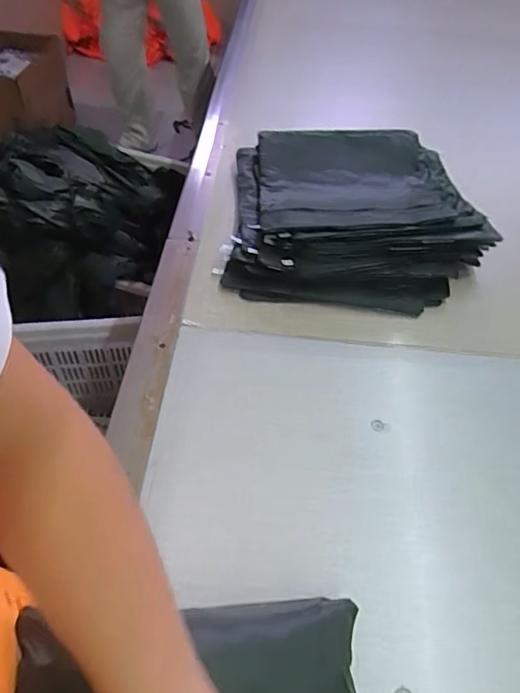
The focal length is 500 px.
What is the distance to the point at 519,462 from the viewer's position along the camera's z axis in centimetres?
52.5

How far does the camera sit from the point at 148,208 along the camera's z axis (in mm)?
1365

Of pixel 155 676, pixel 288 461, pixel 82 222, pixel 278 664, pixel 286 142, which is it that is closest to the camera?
pixel 155 676

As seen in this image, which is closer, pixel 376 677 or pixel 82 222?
pixel 376 677

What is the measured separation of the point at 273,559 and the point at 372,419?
0.614ft

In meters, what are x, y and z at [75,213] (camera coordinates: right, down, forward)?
(-0.446, -0.321, 1.204)

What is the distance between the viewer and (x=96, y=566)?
0.266 m

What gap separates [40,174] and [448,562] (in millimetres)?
1197

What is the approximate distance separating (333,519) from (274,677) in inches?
6.29

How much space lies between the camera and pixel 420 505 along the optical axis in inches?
19.26

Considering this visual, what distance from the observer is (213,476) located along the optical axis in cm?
50.3

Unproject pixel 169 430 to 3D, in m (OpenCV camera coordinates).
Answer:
(-0.096, 0.089, 0.528)

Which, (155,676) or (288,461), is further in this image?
(288,461)

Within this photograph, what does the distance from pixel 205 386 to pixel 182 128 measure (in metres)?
2.171

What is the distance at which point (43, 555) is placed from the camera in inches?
10.39

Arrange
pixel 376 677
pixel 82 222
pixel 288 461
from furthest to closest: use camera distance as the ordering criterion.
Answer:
pixel 82 222 > pixel 288 461 > pixel 376 677

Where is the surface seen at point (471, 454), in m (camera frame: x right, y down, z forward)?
(0.225, 0.115, 0.530)

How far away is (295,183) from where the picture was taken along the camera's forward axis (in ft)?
2.587

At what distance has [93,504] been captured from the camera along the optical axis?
0.905 ft

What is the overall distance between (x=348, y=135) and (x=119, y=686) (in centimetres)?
84.3

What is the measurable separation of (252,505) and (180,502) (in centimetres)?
7.0

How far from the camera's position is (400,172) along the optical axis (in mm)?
830

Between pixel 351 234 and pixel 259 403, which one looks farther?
pixel 351 234
